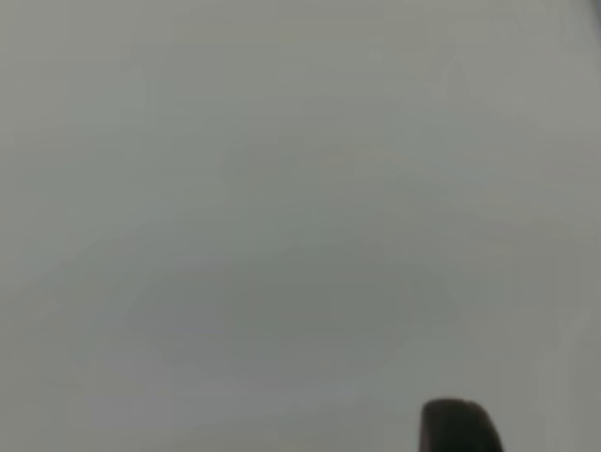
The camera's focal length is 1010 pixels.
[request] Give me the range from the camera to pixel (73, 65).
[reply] 56.0 cm
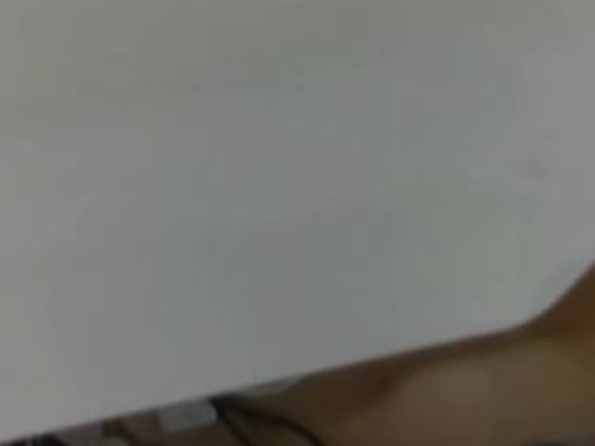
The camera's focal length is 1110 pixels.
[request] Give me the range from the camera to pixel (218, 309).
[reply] 44.5 cm
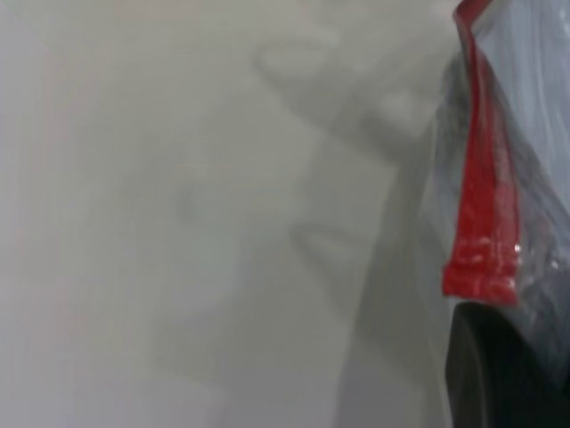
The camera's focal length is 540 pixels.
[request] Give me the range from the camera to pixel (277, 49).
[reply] 34.6 cm
